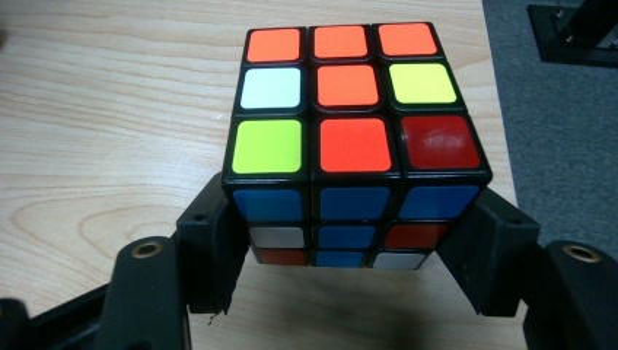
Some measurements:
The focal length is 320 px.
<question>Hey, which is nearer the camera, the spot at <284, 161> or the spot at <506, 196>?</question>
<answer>spot at <284, 161></answer>
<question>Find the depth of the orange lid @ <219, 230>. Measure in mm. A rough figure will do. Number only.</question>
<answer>orange lid not visible</answer>
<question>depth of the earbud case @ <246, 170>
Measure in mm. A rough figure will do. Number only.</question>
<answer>not found</answer>
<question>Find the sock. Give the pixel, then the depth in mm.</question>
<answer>no sock in view</answer>
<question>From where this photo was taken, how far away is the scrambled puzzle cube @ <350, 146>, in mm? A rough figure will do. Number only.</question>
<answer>62</answer>
